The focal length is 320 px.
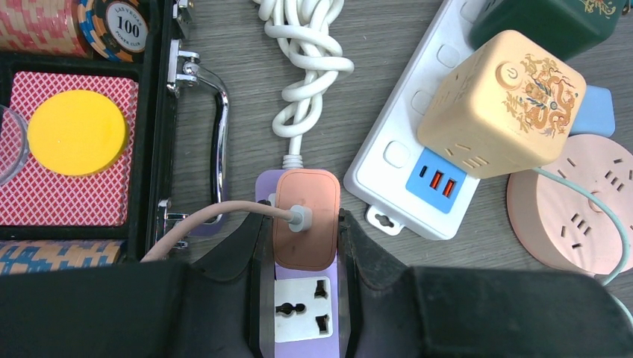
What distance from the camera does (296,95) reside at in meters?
0.20

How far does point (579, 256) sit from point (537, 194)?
52 mm

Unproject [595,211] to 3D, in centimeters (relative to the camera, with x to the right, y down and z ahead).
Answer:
(19.8, 2.2, 22.6)

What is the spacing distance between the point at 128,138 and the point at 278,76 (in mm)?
107

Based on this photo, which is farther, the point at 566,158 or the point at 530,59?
the point at 566,158

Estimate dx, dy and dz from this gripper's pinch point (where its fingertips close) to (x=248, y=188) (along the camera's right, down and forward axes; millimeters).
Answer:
(-43, -13, 68)

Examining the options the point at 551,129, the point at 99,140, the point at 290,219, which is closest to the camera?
the point at 290,219

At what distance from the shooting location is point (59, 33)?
173 mm

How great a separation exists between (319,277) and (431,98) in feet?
0.45

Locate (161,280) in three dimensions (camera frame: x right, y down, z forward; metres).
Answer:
(-0.017, 0.011, 0.035)

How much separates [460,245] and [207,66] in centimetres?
22.3

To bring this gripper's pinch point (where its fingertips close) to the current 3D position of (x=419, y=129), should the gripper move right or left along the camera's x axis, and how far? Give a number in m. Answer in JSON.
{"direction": "right", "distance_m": 0.068}

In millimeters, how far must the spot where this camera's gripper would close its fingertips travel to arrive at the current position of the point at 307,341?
78

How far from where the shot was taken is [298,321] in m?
0.18

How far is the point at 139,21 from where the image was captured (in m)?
0.19

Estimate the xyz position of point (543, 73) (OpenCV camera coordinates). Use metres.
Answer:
(0.116, -0.054, 0.163)

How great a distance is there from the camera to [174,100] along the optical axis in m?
0.19

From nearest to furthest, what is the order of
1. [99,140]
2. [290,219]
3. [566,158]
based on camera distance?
1. [290,219]
2. [99,140]
3. [566,158]

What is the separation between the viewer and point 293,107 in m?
0.21

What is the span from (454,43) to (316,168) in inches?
5.18

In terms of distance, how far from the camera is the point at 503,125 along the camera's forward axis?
6.11 inches

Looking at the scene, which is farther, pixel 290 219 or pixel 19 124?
pixel 19 124

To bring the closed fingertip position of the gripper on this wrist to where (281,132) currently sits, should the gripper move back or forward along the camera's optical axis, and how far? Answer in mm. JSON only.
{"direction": "forward", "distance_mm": 57}

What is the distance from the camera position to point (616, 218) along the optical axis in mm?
216

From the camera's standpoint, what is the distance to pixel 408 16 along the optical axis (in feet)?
0.85

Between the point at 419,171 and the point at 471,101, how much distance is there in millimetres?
61

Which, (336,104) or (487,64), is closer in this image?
(487,64)
